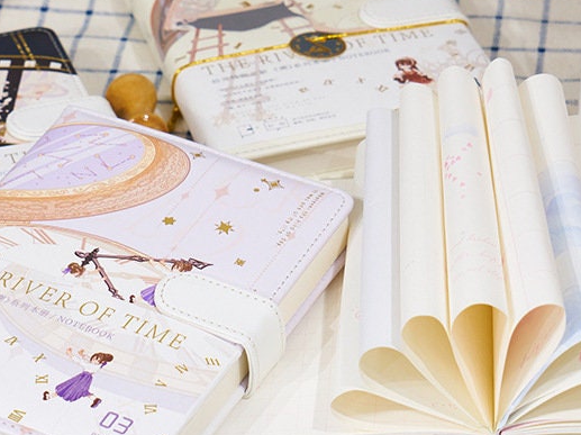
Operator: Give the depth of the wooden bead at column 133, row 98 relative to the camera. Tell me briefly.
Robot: It's 84.1 centimetres away.
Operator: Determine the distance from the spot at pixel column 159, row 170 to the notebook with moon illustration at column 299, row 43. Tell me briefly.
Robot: They're about 13.7 centimetres apart.
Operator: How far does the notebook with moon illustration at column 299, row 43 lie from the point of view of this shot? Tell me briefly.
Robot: That's 84.5 centimetres.
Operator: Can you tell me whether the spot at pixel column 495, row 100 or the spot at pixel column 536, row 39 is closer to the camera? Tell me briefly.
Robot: The spot at pixel column 495, row 100 is in front.
